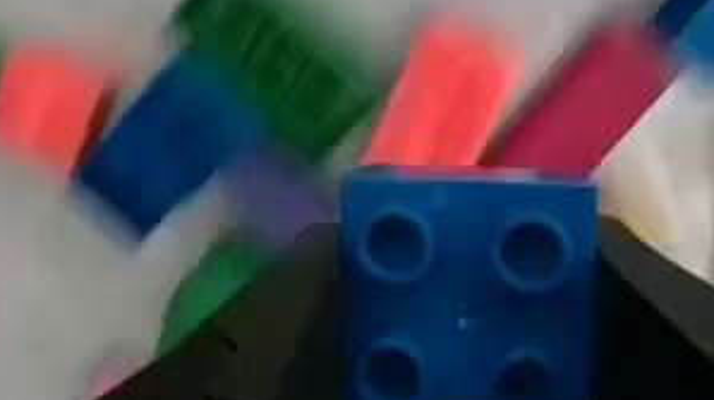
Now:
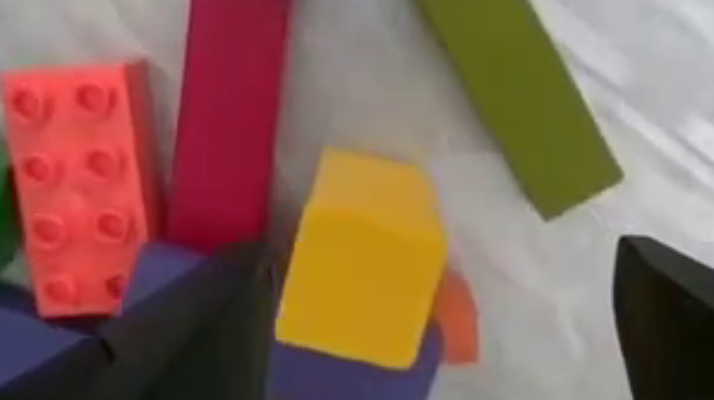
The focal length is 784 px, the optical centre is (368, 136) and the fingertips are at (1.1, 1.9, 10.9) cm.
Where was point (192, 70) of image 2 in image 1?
[565, 94]
